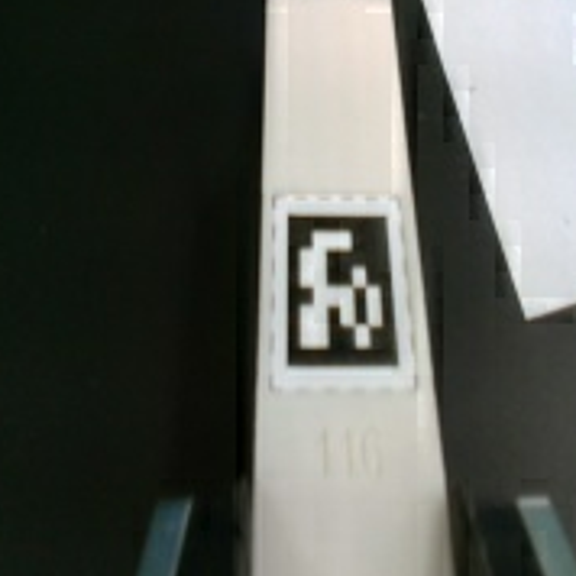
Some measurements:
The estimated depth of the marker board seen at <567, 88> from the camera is 6.3 in.
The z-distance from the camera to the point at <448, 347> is 5.0 in.
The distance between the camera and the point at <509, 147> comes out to 5.9 in.
